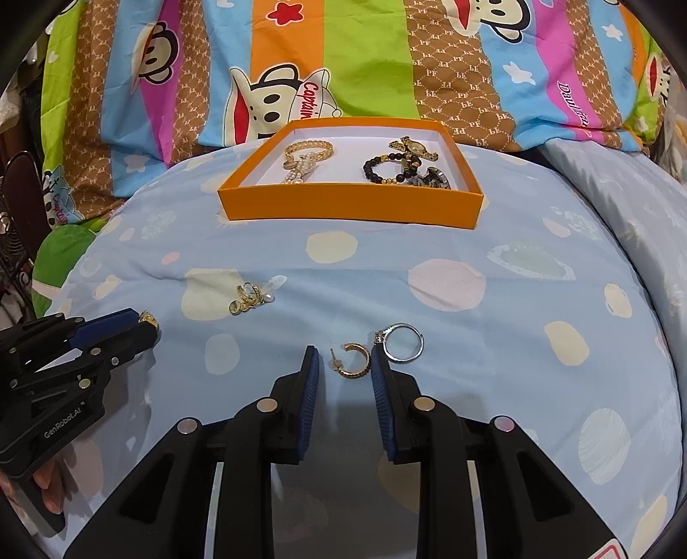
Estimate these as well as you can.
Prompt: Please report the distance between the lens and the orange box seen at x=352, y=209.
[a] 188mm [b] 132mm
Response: [a] 188mm

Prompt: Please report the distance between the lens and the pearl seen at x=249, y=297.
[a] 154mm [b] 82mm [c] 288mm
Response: [a] 154mm

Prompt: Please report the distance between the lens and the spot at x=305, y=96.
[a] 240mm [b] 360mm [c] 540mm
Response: [b] 360mm

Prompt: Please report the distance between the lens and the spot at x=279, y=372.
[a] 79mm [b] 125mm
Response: [b] 125mm

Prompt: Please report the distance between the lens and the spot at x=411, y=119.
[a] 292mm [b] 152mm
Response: [a] 292mm

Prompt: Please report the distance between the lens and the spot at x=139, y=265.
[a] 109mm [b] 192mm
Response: [b] 192mm

